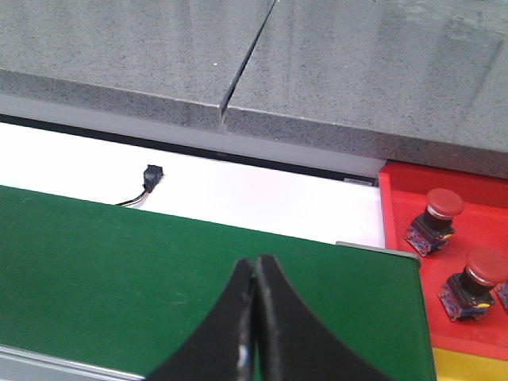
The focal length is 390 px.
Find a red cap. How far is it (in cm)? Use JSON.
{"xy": [487, 265], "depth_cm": 35.4}
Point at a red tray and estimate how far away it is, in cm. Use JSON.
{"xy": [480, 226], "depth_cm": 49.5}
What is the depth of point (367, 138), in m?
0.481
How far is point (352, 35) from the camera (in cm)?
68.9
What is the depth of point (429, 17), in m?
0.786
